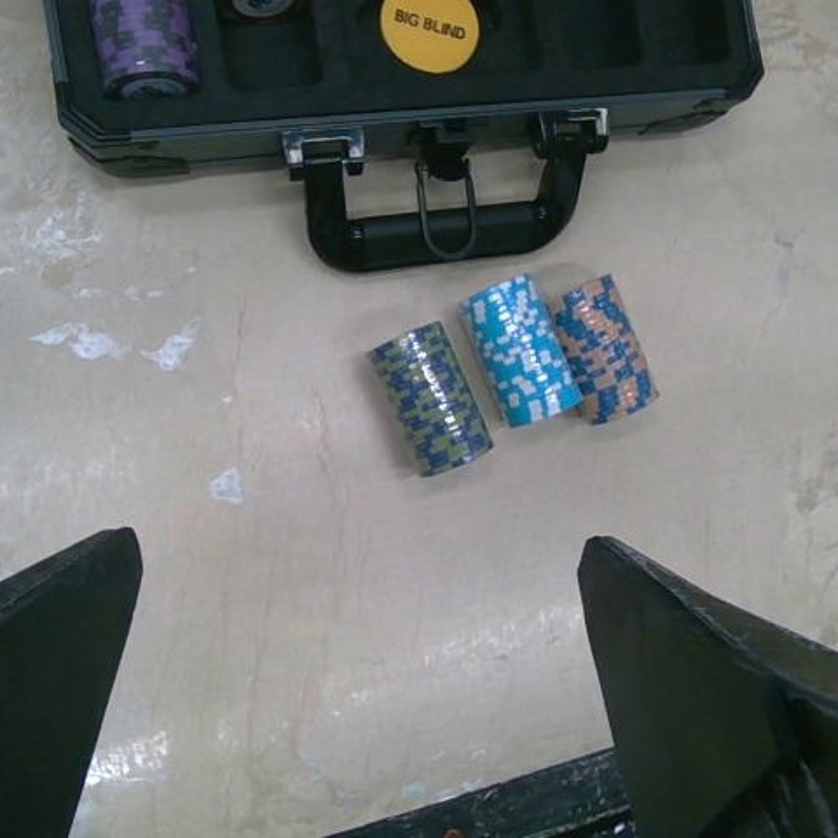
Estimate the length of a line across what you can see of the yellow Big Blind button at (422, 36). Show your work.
Physical size ≈ 4.6 cm
Endpoints: (383, 36), (479, 36)
Size in the image = 479 − 383 = 96 px
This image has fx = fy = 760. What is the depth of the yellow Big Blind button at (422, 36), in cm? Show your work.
Distance = focal length × physical size ÷ size in the image = 760 × 4.6 ÷ 96 = 36.4 cm
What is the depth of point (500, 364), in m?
0.36
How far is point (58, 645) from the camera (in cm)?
11.1
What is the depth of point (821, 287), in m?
0.44
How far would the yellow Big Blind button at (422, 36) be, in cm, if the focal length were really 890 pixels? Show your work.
Distance = focal length × physical size ÷ size in the image = 890 × 4.6 ÷ 96 = 42.6 cm
